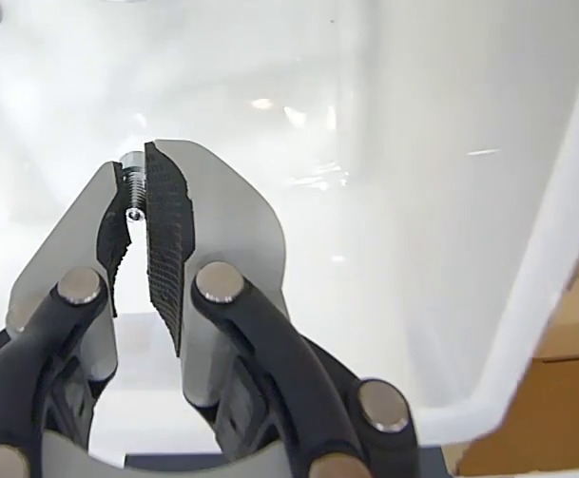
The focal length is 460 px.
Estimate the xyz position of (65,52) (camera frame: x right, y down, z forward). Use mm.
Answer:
(-77, -63, 139)

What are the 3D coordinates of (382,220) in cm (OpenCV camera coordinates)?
(3.9, -0.8, 21.8)

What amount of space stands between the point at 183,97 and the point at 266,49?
35 millimetres

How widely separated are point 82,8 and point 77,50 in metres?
0.016

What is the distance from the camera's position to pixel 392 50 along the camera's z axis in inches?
6.11

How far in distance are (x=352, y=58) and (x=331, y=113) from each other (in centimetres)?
2.3

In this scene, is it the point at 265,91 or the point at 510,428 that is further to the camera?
the point at 510,428

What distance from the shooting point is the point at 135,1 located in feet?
0.388

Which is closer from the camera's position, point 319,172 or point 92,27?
point 92,27

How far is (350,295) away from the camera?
10.74 inches

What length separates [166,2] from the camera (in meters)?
0.132

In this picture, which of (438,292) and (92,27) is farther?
(438,292)

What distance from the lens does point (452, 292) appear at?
0.493 feet

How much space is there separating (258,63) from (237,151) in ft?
0.132

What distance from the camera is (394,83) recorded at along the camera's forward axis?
16.5 centimetres

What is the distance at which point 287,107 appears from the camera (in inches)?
6.67

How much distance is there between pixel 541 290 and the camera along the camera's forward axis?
102 millimetres

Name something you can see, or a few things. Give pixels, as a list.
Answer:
- small threaded screw (132, 159)
